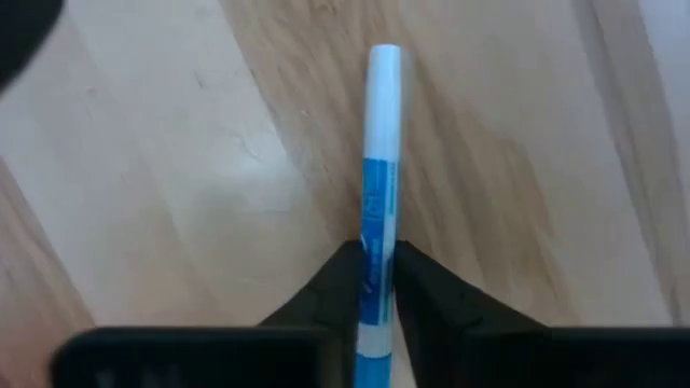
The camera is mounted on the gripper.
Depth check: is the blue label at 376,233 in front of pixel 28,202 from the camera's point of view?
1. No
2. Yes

2

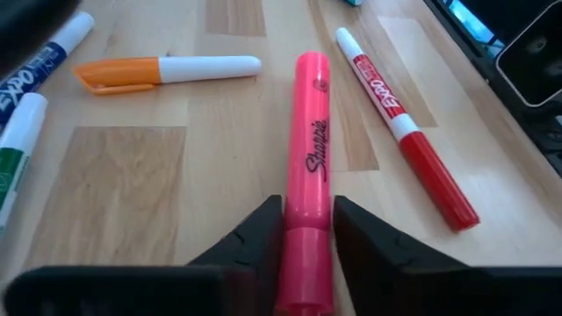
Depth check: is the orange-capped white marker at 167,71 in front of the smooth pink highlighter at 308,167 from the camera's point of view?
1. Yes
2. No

2

